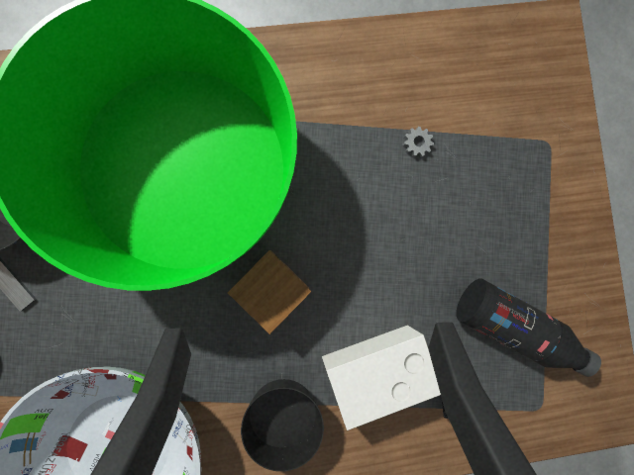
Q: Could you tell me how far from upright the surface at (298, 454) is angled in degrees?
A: 6°
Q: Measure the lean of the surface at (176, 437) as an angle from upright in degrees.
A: 53°
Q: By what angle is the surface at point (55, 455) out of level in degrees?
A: 35°
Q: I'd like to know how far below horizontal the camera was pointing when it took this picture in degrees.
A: 85°
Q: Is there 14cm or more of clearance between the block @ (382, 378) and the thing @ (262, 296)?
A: No
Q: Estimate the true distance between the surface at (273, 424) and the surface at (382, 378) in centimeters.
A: 14cm
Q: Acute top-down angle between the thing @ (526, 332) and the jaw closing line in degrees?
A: 29°
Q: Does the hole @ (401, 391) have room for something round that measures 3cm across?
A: No
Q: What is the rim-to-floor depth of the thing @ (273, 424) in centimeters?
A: 4cm
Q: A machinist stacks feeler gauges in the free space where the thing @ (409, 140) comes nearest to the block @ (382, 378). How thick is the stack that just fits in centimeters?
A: 21cm
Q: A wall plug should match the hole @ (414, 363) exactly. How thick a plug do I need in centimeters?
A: 2cm
